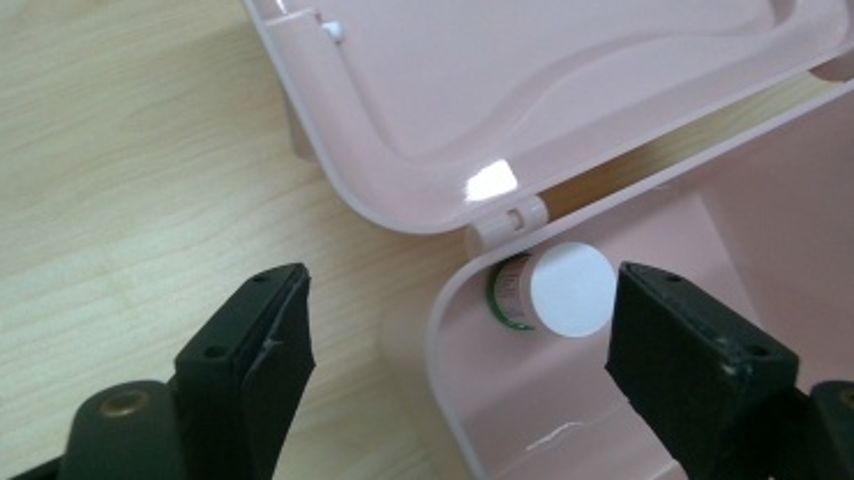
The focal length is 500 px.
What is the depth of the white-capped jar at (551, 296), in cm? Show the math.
Real size ≈ 3.4 cm
Edges: (551, 248), (551, 331)
Apparent size = 331 − 248 = 83 px
Depth = focal length × real size / apparent size = 500 × 3.4 / 83 = 20.5 cm
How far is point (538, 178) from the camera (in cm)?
14.3
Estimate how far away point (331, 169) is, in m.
0.129
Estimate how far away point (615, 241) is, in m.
0.275
